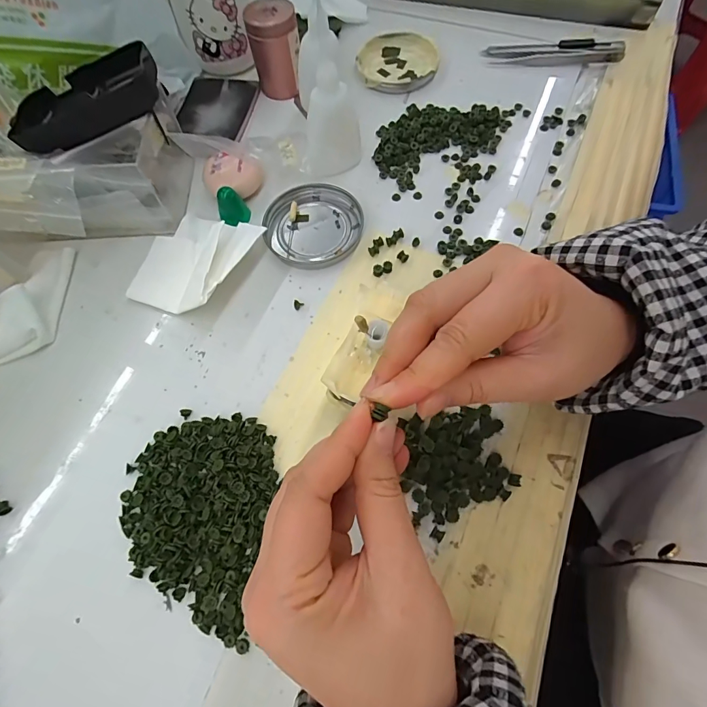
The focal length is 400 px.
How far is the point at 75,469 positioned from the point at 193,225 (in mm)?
198

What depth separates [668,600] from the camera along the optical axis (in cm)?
19.4

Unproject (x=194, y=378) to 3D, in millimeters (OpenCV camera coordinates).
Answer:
(-112, 18, 282)

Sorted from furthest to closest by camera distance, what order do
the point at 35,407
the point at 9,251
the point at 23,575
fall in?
the point at 9,251 > the point at 35,407 > the point at 23,575

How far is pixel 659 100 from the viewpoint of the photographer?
1.186 feet

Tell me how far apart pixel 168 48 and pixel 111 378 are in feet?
1.09

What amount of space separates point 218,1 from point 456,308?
0.38 metres

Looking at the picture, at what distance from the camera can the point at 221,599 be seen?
0.730 ft

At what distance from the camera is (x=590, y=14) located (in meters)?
0.41

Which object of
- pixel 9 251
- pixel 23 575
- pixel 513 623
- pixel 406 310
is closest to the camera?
pixel 406 310

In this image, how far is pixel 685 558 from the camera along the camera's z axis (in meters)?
0.20

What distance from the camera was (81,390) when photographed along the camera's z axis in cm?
28.5

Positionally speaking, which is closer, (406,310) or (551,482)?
(406,310)

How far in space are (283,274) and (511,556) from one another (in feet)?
0.80

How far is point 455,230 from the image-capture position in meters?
0.32

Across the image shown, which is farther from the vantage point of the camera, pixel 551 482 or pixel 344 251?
pixel 344 251

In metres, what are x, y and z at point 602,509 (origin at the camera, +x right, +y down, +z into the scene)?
(0.211, 0.132, 0.341)

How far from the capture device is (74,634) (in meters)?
0.23

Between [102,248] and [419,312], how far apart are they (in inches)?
11.62

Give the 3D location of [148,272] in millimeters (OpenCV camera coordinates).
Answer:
(-160, -63, 314)

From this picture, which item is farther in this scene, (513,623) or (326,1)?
(326,1)

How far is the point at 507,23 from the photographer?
424mm

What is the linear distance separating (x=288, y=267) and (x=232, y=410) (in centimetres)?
11.7
